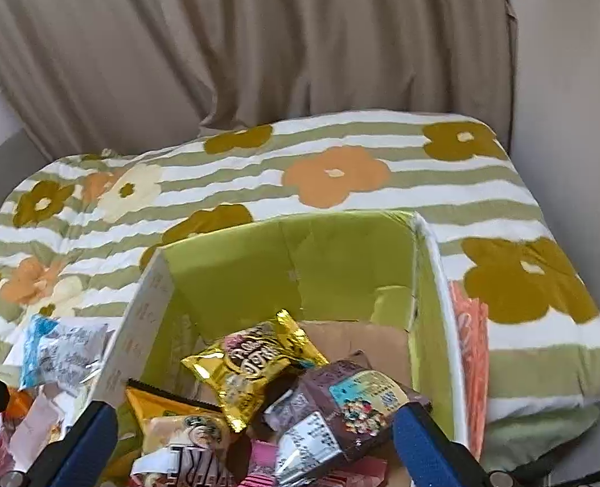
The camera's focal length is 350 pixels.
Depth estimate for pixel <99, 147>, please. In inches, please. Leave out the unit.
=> 56.3
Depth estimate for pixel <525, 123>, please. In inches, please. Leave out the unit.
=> 39.4
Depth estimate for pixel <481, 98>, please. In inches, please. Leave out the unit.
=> 42.3
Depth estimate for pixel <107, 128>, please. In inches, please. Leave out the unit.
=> 53.3
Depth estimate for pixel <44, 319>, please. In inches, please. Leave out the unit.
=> 14.9
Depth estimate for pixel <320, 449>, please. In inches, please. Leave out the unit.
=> 7.4
